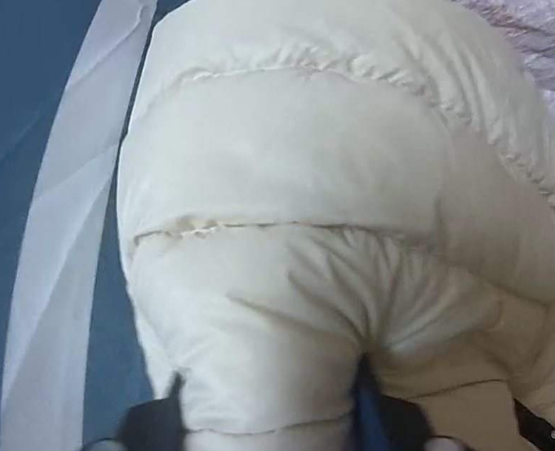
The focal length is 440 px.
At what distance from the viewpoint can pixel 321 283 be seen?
0.095 metres

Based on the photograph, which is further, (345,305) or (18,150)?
(18,150)

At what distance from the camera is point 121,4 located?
0.597 ft

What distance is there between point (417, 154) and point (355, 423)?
6.6 cm

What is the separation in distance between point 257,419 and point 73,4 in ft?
0.595

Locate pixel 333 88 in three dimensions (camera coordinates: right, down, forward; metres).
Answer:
(0.014, -0.034, 0.105)

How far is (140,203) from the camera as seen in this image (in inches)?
4.39

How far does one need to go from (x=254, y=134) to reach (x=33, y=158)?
0.086 m

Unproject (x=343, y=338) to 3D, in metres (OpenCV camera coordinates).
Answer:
(0.015, 0.026, 0.097)

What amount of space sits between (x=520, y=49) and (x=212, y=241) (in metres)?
0.337

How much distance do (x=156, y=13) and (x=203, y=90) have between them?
11.6 centimetres

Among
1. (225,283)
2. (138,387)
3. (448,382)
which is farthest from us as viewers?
(138,387)

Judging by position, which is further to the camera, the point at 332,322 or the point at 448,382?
the point at 448,382

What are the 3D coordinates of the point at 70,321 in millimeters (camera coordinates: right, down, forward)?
(-67, 30, 129)

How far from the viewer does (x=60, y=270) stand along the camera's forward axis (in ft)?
0.433

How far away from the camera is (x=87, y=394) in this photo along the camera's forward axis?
125 millimetres

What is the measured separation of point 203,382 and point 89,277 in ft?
0.227

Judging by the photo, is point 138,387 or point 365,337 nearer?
point 365,337

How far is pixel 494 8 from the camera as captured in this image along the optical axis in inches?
10.90

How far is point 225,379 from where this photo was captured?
8.9 centimetres

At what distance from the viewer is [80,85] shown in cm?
15.6

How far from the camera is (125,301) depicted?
145 millimetres

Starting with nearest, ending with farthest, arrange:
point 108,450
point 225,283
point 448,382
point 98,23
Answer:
point 108,450, point 225,283, point 448,382, point 98,23
